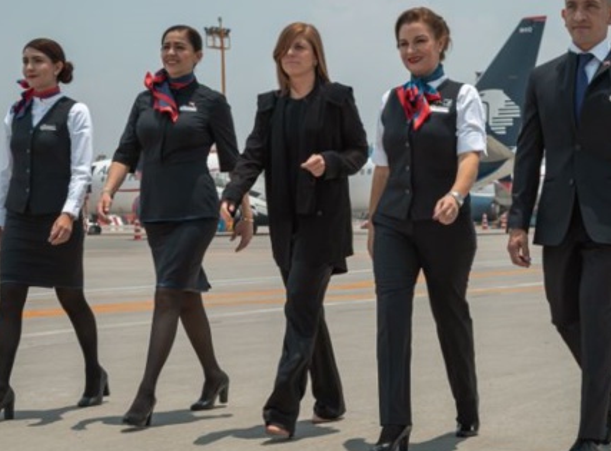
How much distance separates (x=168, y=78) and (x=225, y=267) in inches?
608

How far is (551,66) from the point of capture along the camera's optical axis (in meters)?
5.02

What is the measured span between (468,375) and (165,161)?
193 cm

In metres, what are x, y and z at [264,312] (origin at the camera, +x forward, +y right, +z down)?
(12.10, -0.42, 0.89)

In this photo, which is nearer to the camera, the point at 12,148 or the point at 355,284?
the point at 12,148

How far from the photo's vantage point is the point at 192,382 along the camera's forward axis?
738cm

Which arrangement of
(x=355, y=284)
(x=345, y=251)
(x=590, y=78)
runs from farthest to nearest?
(x=355, y=284) > (x=345, y=251) > (x=590, y=78)

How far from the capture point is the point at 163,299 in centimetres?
604

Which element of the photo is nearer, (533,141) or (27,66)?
(533,141)

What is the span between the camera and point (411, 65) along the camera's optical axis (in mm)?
5449

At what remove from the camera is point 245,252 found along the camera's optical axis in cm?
2840

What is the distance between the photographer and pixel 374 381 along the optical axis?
7261 millimetres

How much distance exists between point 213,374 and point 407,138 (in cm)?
188

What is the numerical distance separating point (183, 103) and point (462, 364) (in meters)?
2.02

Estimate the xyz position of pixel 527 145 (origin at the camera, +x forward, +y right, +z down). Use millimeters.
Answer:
(5066, 958, -346)

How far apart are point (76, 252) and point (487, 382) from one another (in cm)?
255

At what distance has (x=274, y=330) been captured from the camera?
10.4 metres

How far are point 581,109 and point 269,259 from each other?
766 inches

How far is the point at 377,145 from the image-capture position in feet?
18.2

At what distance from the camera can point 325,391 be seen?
5990 millimetres

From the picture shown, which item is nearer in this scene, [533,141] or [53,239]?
[533,141]

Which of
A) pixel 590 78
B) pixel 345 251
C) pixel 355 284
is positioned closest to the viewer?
pixel 590 78

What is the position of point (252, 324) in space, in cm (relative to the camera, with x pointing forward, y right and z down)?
(1093, -49, 91)
